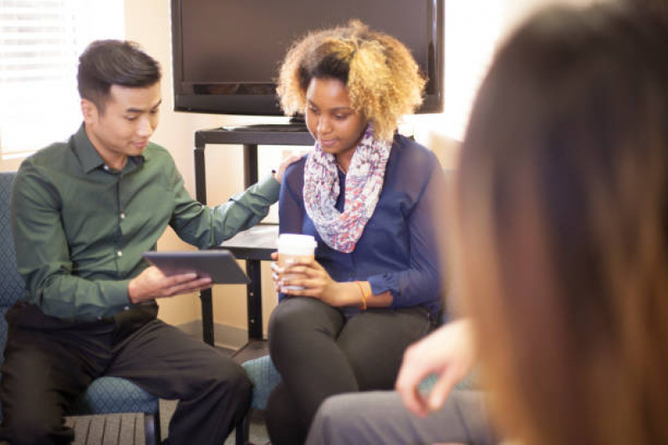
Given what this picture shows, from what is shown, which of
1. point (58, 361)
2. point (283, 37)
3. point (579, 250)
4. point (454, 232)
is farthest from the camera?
point (283, 37)

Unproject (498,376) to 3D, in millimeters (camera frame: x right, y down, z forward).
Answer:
(110, 103, 483)

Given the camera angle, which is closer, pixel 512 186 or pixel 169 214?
pixel 512 186

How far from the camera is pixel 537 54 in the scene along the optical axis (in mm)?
470

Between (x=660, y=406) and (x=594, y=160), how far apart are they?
6.4 inches

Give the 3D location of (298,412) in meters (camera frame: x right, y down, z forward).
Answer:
(-0.08, 0.42, 1.61)

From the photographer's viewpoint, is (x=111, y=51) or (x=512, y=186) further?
(x=111, y=51)

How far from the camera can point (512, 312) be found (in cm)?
47

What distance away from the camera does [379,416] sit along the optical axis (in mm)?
963

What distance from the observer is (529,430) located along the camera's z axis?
468 millimetres

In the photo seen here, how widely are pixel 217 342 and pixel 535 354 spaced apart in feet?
9.53

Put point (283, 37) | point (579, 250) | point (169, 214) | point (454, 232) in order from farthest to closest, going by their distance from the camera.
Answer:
point (283, 37) → point (169, 214) → point (454, 232) → point (579, 250)

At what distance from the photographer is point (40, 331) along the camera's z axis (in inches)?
69.9

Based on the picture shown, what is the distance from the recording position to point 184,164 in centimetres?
310

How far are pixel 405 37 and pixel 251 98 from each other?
0.57 meters

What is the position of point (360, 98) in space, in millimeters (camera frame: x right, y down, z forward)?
(68, -314, 1836)

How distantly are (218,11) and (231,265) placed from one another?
1.20m

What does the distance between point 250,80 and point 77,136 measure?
29.6 inches

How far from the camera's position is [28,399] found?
1.61m

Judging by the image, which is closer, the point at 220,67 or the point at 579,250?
the point at 579,250

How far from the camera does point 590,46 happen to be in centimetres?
47

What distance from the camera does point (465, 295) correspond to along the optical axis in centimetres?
51

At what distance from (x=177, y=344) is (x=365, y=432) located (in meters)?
0.98
